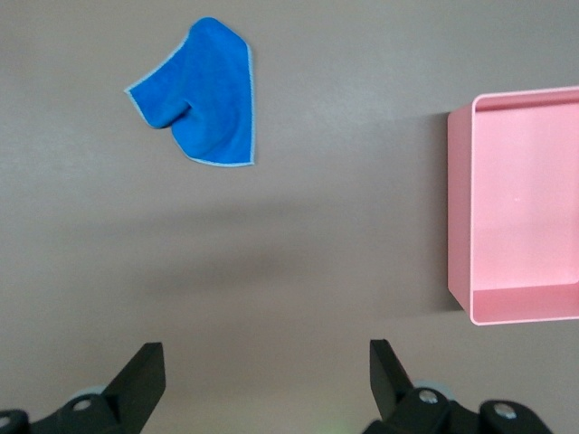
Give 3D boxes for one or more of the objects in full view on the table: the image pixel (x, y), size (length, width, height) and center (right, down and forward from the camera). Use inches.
1. blue cloth: [203, 90]; [8.2, 7.6, 1.0]; [-4.8, -7.0, 21.5] in

